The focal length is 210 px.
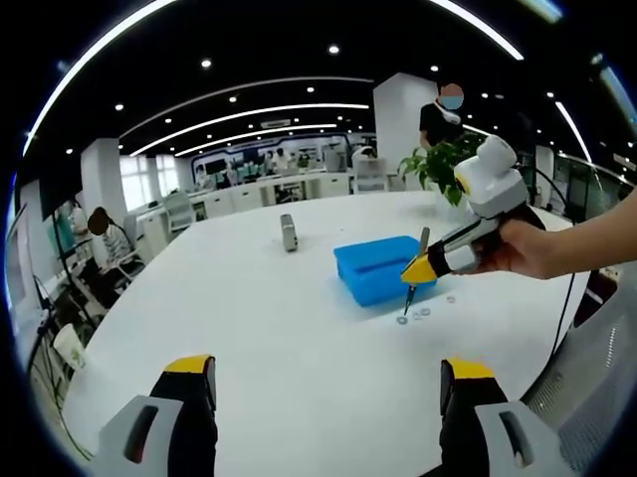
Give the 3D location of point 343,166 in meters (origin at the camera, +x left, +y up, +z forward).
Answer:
(-0.239, 1.567, 3.284)

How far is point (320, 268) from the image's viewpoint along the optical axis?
1.401ft

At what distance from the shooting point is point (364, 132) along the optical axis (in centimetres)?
500.1

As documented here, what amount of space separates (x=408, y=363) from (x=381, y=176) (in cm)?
296.0

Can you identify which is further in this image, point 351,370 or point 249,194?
point 249,194

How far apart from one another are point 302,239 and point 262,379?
42.0 centimetres

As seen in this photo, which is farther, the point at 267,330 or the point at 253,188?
the point at 253,188

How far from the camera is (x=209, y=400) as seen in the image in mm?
66

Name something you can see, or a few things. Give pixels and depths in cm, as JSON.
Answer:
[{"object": "tweezers", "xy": [409, 296], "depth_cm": 26.0}]

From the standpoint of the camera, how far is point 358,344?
0.247 m

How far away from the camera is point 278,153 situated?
4.860m

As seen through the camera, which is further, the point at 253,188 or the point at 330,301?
the point at 253,188

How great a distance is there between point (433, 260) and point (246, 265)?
400 millimetres

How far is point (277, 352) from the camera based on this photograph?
241mm

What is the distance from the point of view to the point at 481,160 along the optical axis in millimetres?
148

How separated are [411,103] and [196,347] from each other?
3.503m

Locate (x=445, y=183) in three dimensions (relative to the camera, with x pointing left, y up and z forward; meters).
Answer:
(-0.410, 0.270, 0.627)

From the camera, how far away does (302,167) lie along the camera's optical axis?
4.927 m
